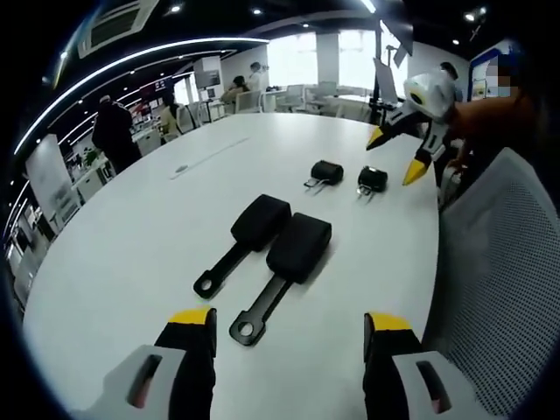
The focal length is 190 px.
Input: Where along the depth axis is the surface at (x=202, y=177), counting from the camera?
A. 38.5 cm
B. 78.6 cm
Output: A
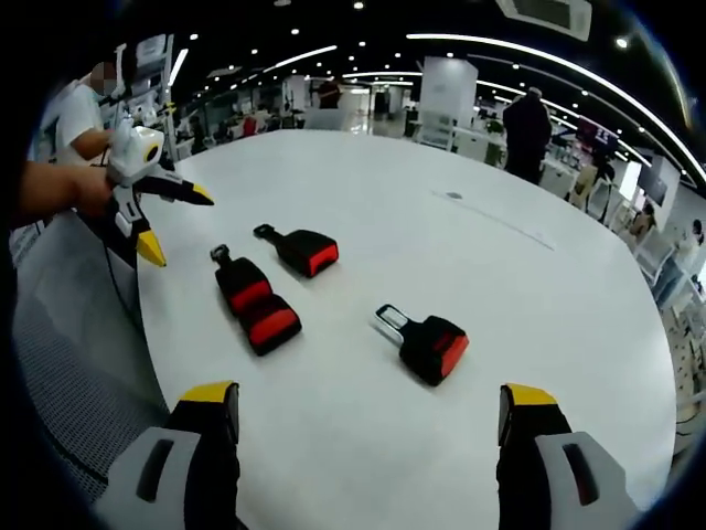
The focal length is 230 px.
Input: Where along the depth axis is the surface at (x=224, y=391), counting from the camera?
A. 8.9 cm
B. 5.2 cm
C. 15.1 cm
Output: A
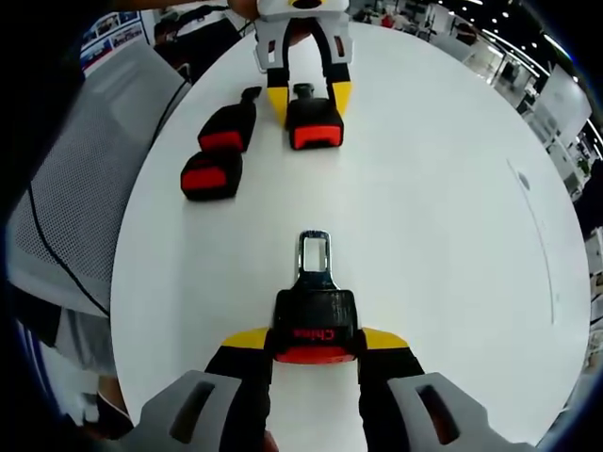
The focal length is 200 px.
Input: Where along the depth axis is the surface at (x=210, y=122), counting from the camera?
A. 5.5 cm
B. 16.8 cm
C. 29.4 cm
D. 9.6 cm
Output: B
